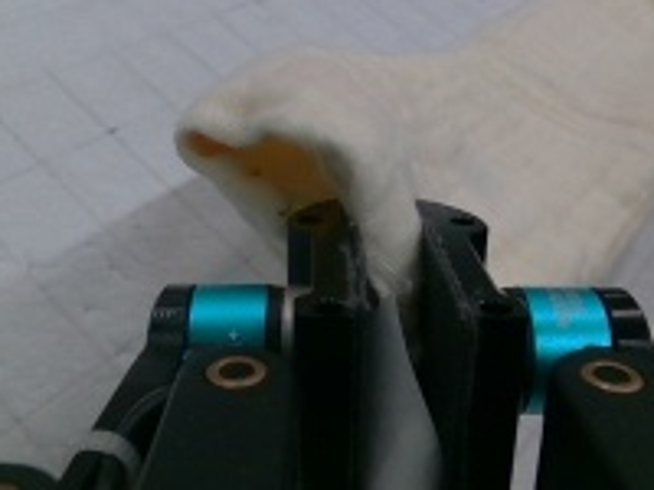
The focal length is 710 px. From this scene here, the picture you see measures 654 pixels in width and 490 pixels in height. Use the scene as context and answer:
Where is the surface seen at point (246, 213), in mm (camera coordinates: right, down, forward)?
(-16, -6, 142)

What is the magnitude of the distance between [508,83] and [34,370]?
16.5 centimetres

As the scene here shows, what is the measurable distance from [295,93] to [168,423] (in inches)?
2.94

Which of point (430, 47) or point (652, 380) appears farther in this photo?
point (430, 47)

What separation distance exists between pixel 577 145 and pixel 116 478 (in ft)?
0.601

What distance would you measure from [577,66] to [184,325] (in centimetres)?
20.1

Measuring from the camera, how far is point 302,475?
0.274 feet

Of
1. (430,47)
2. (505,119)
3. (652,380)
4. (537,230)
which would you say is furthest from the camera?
(430,47)

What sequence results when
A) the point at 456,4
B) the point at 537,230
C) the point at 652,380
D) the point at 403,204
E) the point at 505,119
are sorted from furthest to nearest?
the point at 456,4, the point at 505,119, the point at 537,230, the point at 403,204, the point at 652,380

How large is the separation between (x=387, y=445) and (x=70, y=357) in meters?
0.073

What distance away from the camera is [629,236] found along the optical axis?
7.97 inches

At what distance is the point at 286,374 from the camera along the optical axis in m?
0.070

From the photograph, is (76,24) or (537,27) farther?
(537,27)

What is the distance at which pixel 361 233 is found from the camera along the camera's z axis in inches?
4.28

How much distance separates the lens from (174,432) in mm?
63

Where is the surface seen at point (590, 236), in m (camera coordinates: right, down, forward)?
(0.070, -0.002, 0.190)

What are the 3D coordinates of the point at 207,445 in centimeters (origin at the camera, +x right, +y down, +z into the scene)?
(-1.0, 1.7, 6.2)

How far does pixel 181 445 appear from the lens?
0.062 meters

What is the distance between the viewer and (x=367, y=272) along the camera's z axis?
102 millimetres

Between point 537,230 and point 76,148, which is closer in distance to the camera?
point 76,148

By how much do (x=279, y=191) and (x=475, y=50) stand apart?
0.130 metres

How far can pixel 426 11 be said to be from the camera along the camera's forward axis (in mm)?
259

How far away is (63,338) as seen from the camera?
136 mm
